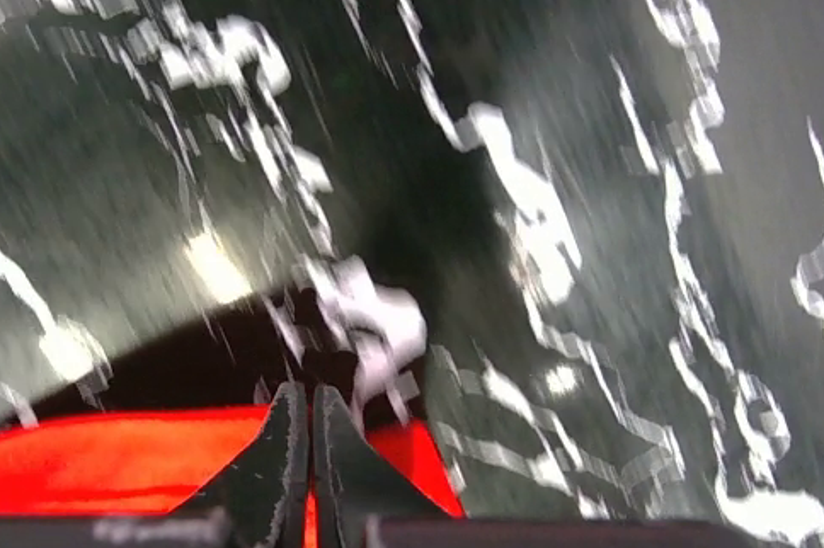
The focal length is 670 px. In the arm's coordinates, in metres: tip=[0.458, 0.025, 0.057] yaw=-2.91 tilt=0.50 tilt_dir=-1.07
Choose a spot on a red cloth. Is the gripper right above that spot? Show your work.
Red cloth: pixel (116, 462)
Where the gripper would land: (336, 319)
Gap right in the image ≈ -0.070 m
Gap up in the image ≈ -0.050 m
Image right, in the arm's axes = (cos(yaw), sin(yaw)) = (cos(-2.91), sin(-2.91)) = (-0.973, -0.230)
Image up, in the arm's axes = (-sin(yaw), cos(yaw)) = (0.230, -0.973)
Move = gap right * image right + gap up * image up = -0.070 * (-0.973, -0.230) + (-0.050) * (0.230, -0.973) = (0.057, 0.065) m
New position = tip + move = (0.458, 0.025) + (0.057, 0.065) = (0.515, 0.090) m
Length of the move = sqrt(0.057^2 + 0.065^2) = 0.086 m
Lined up (within 0.02 m)? 0.086 >= 0.02, so no
